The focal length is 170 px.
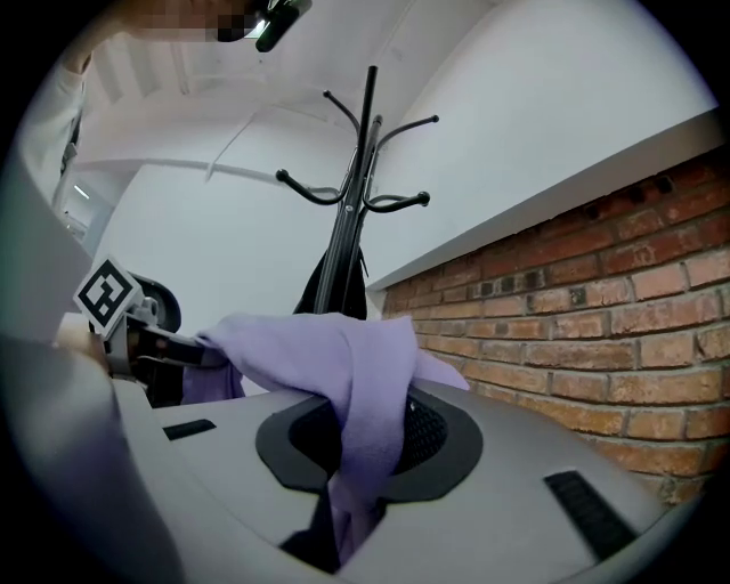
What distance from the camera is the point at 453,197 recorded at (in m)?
0.44

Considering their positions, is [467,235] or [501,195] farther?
[467,235]

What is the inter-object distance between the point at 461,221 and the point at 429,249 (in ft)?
0.44

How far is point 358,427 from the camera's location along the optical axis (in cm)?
7.7

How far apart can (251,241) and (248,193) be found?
1.360ft

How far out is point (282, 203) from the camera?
1.13m

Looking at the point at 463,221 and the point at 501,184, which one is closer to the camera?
the point at 501,184

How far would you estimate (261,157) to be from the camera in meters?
1.08

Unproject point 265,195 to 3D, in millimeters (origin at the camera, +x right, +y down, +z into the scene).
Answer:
(-789, -711, 1087)

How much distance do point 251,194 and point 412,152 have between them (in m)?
1.16

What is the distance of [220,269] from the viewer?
3.009 ft

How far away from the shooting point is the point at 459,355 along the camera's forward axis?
47.4cm

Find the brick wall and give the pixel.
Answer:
(616, 297)

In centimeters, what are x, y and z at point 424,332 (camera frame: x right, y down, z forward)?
(22.0, 17.1, 65.9)

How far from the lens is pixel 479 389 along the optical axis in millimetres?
373

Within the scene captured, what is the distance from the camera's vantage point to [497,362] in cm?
35.2

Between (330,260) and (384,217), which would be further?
(384,217)

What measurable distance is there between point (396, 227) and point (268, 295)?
34.45 inches
